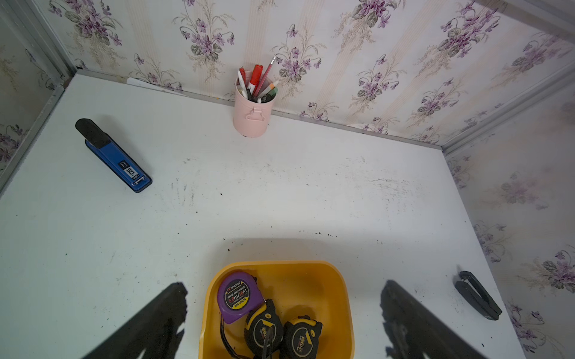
Per the end effector's camera, does it need to go up or down to point at the purple tape measure?
Down
What forward advance puts the fingertips level with the pink pen cup (inches)?
15.7 inches
Align with the pink pen cup: left or right?
Left
The purple tape measure left of the gripper? Return a boolean.
True
depth from camera for the purple tape measure
(Unit: inches)
13.5 inches
